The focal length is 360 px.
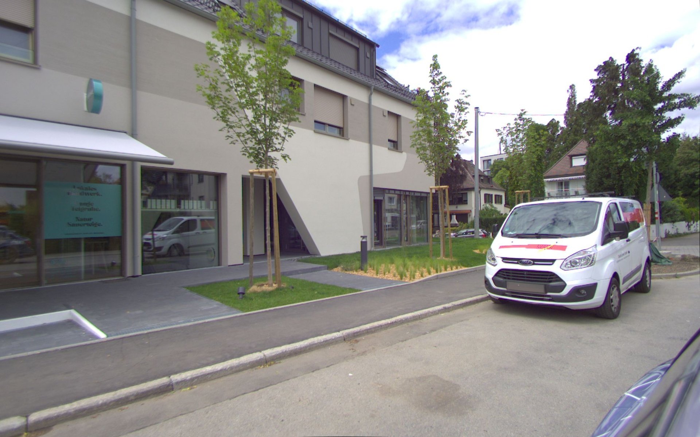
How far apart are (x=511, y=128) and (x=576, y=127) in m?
62.9

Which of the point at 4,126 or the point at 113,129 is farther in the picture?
the point at 113,129

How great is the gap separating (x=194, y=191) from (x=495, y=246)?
9.66 meters

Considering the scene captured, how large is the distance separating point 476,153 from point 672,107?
12.9m

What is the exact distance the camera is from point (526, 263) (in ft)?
19.1

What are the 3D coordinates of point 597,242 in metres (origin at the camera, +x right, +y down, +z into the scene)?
(3.87, 0.42, 5.57)

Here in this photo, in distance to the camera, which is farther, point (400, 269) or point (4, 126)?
point (400, 269)

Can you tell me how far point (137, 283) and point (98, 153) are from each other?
3.15 metres

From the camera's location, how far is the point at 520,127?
16.4 meters

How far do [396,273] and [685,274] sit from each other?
7437mm

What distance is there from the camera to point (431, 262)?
34.7 feet

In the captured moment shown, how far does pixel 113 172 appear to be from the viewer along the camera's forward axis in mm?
9334

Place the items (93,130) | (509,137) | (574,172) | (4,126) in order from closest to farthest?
(4,126), (93,130), (509,137), (574,172)

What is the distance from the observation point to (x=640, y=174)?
24233mm

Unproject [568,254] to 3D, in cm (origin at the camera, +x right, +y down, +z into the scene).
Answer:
(340, 59, 552)

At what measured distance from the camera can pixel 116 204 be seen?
8.73 m

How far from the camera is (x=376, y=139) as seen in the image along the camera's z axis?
1599 centimetres

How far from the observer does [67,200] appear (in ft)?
26.3

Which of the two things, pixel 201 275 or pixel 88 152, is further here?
pixel 201 275

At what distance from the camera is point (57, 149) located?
5.44m

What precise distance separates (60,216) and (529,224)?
33.6 feet

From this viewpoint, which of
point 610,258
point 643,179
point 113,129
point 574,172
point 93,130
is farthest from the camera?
point 574,172

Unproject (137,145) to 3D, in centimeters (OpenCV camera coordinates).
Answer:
(-414, -132, 723)
